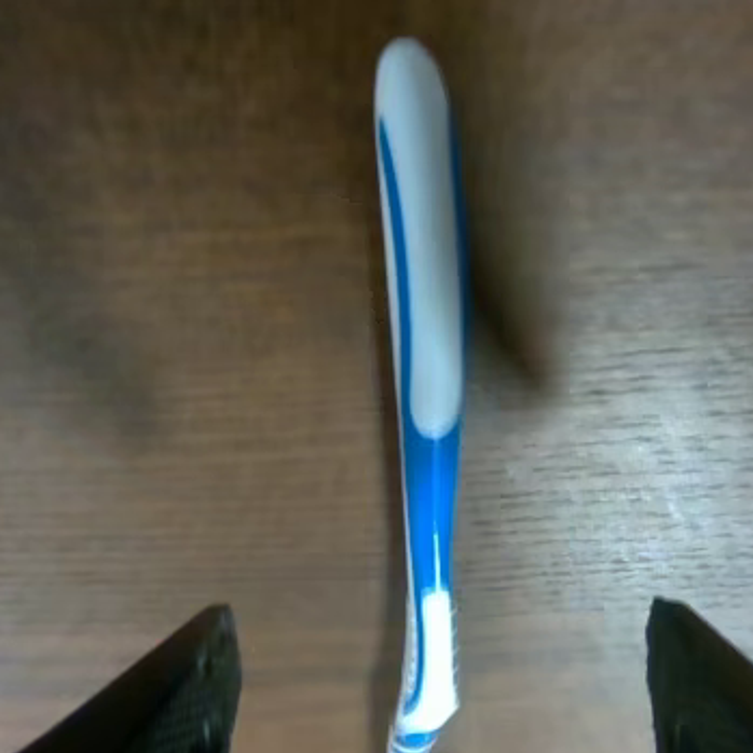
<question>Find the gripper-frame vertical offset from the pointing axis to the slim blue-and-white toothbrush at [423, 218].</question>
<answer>The TCP, moving up or down in the end effector's frame to center on the slim blue-and-white toothbrush at [423, 218], needs to go 5.4 centimeters up.</answer>
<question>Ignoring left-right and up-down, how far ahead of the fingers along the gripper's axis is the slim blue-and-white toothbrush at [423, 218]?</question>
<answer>Depth-wise, along the approach, the slim blue-and-white toothbrush at [423, 218] lies in front of the fingers by 1.4 centimeters.</answer>
